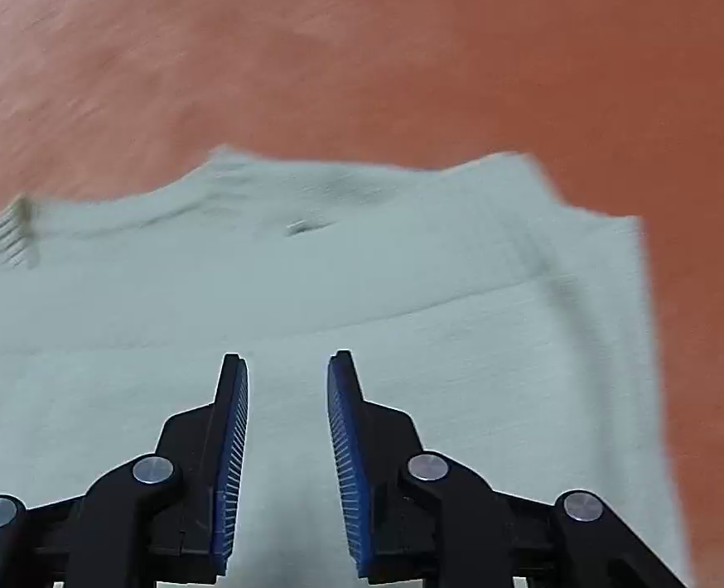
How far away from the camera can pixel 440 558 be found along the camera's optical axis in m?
0.07

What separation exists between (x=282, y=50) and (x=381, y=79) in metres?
0.09

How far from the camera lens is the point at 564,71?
11.97 inches

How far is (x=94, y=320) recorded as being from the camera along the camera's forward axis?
0.839ft

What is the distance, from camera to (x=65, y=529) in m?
0.07

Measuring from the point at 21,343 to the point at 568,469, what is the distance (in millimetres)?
293

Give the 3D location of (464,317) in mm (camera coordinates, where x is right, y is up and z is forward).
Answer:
(46, -11, 229)

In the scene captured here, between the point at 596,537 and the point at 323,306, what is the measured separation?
0.613 feet

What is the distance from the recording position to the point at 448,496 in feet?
0.26

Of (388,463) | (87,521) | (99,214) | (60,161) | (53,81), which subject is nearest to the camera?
(87,521)

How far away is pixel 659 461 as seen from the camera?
195 millimetres

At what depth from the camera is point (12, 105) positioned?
0.38 metres

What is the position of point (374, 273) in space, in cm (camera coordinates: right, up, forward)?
(0.6, 1.0, 24.8)

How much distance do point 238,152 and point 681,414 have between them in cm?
28.7

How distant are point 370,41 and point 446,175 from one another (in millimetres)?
141

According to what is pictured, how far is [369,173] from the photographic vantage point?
0.28 meters

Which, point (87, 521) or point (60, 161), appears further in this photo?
point (60, 161)

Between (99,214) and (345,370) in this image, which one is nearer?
(345,370)

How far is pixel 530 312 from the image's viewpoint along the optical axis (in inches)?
8.76

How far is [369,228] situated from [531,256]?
8.2 cm

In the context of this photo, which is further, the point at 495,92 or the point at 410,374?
the point at 495,92

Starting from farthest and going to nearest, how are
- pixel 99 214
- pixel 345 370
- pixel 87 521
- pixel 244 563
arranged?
1. pixel 99 214
2. pixel 244 563
3. pixel 345 370
4. pixel 87 521

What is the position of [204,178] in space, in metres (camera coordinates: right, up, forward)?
(-0.094, 0.069, 0.292)
